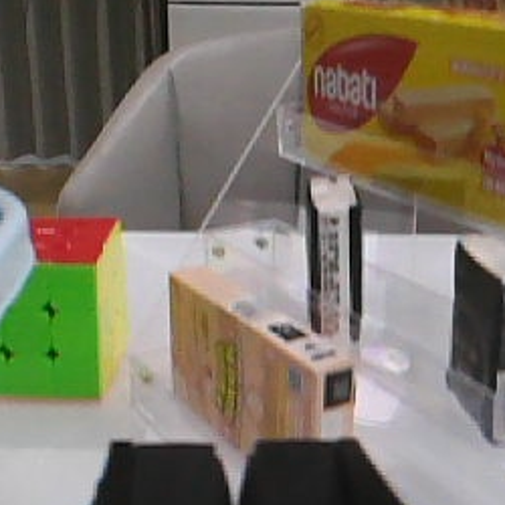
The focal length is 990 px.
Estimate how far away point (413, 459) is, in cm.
55.9
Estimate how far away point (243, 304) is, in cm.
53.9
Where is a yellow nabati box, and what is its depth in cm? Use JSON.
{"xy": [461, 112], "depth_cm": 47.9}
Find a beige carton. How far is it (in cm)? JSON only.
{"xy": [255, 354], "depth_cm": 51.2}
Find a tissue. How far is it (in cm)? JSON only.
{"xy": [501, 338], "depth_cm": 41.3}
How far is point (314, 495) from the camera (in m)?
0.10
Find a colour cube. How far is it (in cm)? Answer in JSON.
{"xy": [57, 308], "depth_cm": 60.0}
